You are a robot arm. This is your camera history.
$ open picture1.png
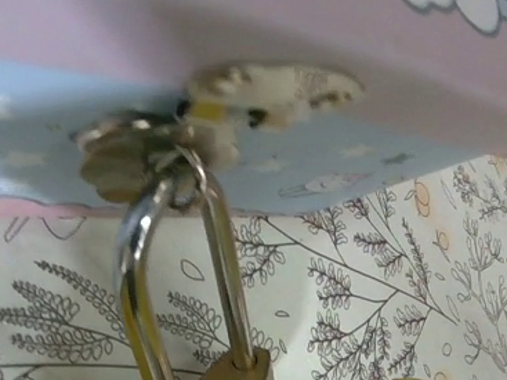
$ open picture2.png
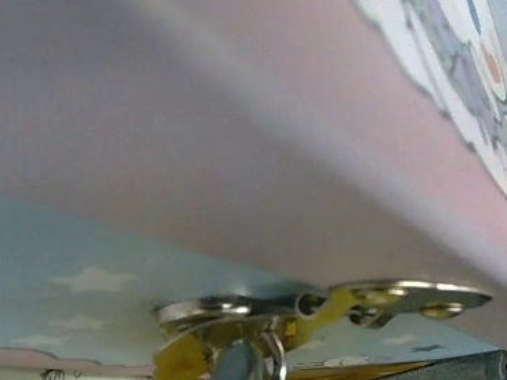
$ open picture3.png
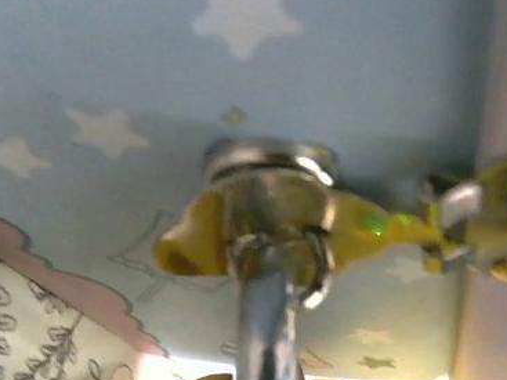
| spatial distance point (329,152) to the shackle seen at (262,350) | 2.1cm |
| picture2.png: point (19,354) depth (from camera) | 8.2cm |
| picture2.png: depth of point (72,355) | 8.6cm |
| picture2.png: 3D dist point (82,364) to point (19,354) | 1.4cm |
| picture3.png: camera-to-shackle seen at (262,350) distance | 5.4cm |
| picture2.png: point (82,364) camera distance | 9.3cm |
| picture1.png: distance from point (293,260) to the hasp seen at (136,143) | 8.8cm |
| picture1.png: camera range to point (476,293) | 21.2cm |
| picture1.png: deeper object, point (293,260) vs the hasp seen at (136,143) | point (293,260) |
